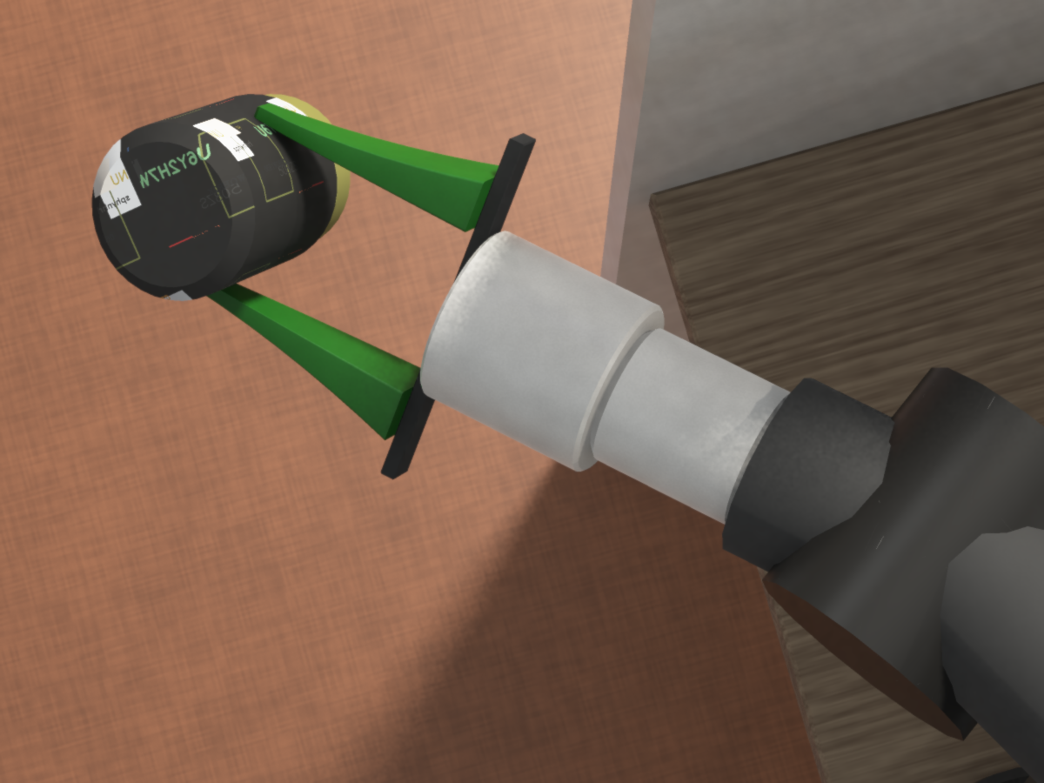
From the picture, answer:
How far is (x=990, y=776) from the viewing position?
1.534 meters

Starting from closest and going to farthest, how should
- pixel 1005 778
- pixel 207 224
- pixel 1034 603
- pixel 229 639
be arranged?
pixel 1034 603, pixel 207 224, pixel 1005 778, pixel 229 639

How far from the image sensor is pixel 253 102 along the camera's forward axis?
1382 mm

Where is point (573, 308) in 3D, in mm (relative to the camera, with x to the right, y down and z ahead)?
(18, -29, 1318)

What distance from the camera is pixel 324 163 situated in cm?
138.5

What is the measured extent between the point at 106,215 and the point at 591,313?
0.176m

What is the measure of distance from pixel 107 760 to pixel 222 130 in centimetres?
108.8

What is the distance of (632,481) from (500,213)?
1.061 meters

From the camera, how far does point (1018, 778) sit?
60.24 inches

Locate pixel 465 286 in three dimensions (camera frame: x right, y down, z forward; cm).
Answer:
(-2.0, -3.6, 132.3)

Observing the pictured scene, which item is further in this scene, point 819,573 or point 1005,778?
point 1005,778

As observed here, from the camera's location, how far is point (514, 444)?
2394mm

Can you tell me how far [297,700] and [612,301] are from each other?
1.085 metres

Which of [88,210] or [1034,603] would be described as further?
[88,210]

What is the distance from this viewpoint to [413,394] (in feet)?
4.466

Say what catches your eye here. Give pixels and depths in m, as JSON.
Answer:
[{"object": "jar", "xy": [213, 198], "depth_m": 1.326}]

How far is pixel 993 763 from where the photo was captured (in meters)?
1.566

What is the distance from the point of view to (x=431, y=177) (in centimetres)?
133.3
